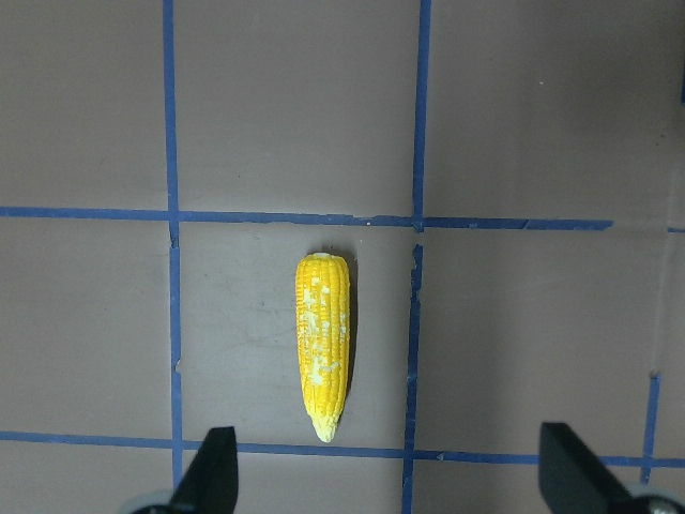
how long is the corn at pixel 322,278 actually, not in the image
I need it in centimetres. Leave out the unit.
20.4
